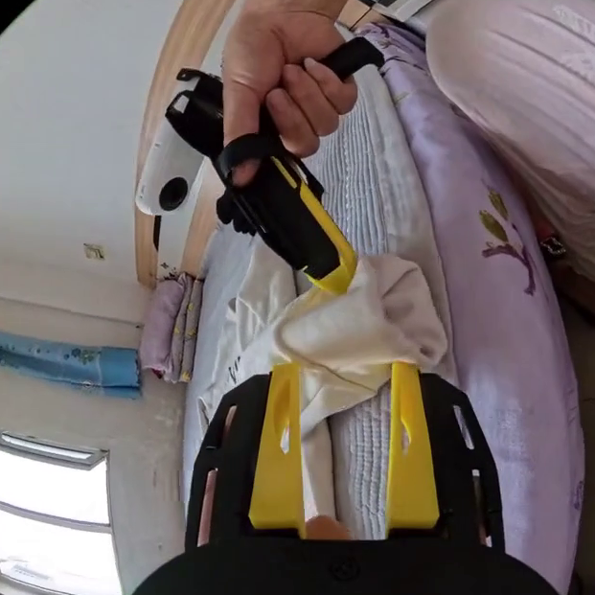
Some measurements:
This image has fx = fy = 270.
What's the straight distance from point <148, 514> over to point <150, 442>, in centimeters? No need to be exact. Roughly 55 cm
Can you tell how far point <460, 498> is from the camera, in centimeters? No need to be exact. Roughly 5 cm
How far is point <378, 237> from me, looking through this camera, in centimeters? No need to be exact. Roughly 29 cm
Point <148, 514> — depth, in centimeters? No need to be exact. Roughly 142 cm
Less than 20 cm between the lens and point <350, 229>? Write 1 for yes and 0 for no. 0
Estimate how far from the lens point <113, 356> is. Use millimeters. Roughly 1677 mm
